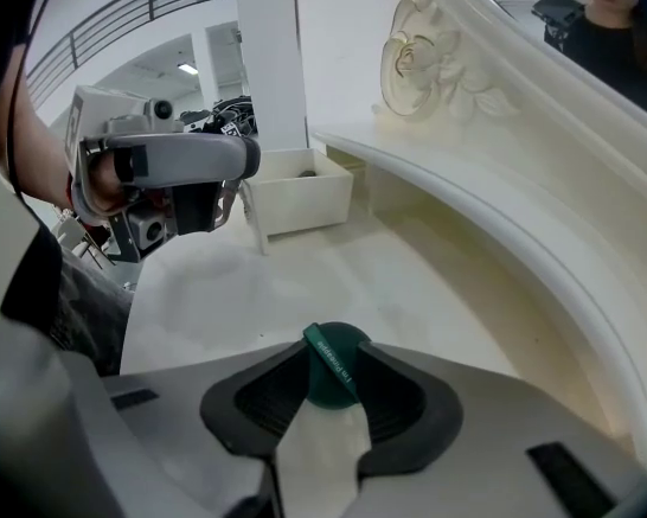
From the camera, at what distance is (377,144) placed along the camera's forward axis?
0.462 feet

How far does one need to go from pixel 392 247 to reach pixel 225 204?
166 millimetres

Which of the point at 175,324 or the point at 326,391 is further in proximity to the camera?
the point at 175,324

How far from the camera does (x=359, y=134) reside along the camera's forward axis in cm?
17.7

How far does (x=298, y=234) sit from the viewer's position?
0.669 ft

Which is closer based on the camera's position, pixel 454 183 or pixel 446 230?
pixel 454 183

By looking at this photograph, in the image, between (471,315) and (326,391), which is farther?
(471,315)

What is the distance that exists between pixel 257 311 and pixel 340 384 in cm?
8.7

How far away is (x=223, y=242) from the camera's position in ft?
0.69

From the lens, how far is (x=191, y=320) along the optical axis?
0.14 meters

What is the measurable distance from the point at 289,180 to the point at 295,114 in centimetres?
87.9

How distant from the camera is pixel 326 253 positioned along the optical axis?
0.594 ft

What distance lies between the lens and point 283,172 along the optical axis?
0.887ft

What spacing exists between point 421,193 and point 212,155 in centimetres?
23.2

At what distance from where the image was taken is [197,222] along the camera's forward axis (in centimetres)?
14.6

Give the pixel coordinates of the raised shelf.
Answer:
(513, 238)

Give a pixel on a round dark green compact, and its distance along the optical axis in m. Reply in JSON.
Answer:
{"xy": [332, 372], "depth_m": 0.106}

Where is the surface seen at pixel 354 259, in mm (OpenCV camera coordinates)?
(31, 0, 173)

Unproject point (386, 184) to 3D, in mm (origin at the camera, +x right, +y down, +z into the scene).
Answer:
(73, -86, 190)
